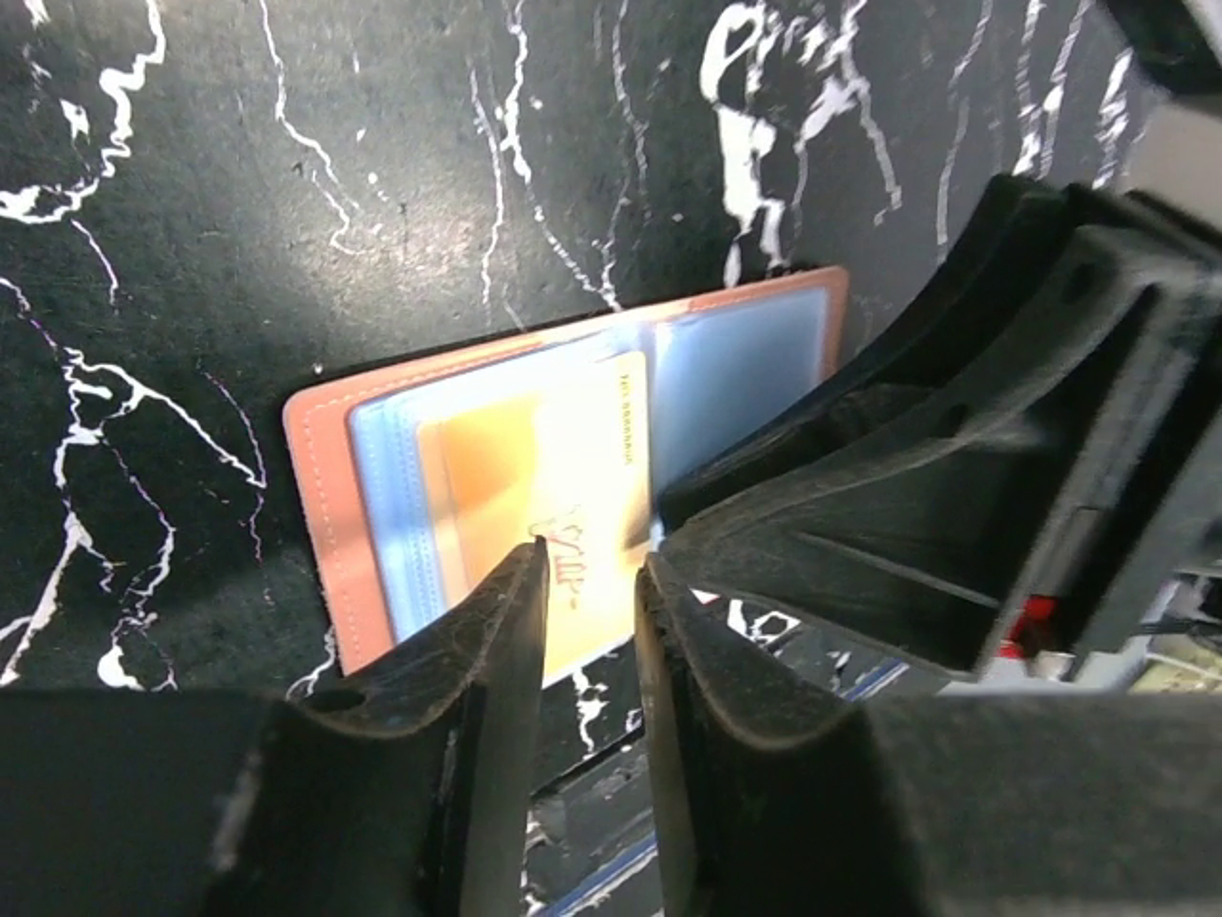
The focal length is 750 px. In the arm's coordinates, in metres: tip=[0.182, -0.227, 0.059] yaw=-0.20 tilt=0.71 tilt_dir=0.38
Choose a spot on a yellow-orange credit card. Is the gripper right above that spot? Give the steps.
Yellow-orange credit card: at (575, 480)
Going straight down, the gripper lands at: (502, 485)
Offset right in the image ≈ 0.019 m
Offset up in the image ≈ -0.004 m
Image right, in the arm's axes = (cos(yaw), sin(yaw)) = (cos(-0.20), sin(-0.20)) = (0.980, -0.199)
Image up, in the arm's axes = (-sin(yaw), cos(yaw)) = (0.199, 0.980)
Move = offset right × image right + offset up × image up = 0.019 × (0.980, -0.199) + (-0.004) × (0.199, 0.980) = (0.018, -0.008) m
New position = tip + move = (0.182, -0.227) + (0.018, -0.008) = (0.200, -0.235) m
Length of the move = √(0.018² + (-0.008)²) = 0.01970 m
Lined up (within 0.02 m)? 0.01970 < 0.02, so yes
